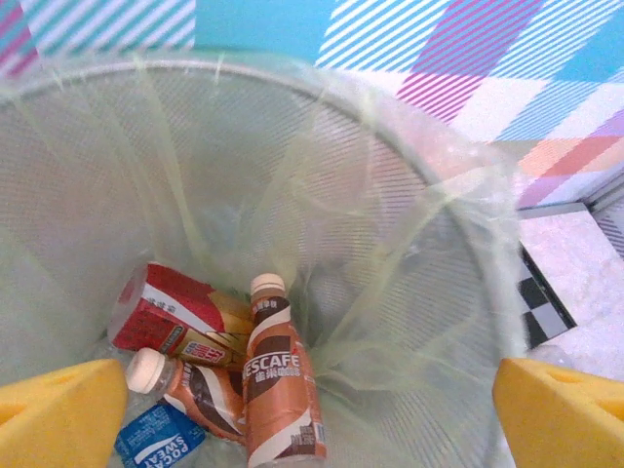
the bin at (390, 195) distance from lens: 0.23 m.
the brown Nescafe bottle at (278, 390) distance to camera: 0.28 m.
the surface at (363, 222) farther than the surface at (436, 452) by: 0.08 m.
depth of the surface at (88, 196): 0.24 m.
the surface at (321, 166) distance from viewpoint: 0.25 m.
the surface at (462, 301) z-depth: 0.19 m.
the surface at (610, 336) depth: 0.57 m.
